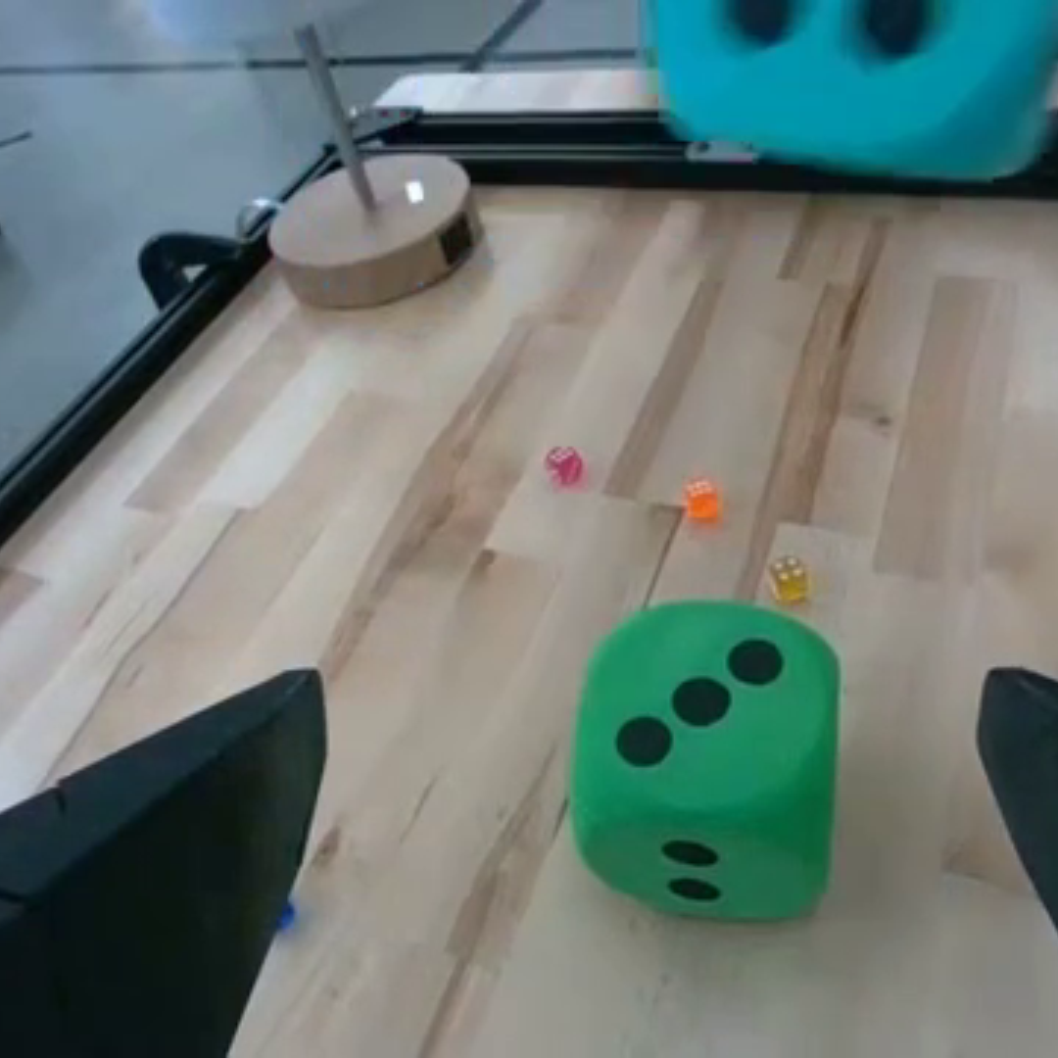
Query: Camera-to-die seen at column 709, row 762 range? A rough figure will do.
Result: ~27 centimetres.
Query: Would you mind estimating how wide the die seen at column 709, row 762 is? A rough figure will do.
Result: ~8 centimetres.
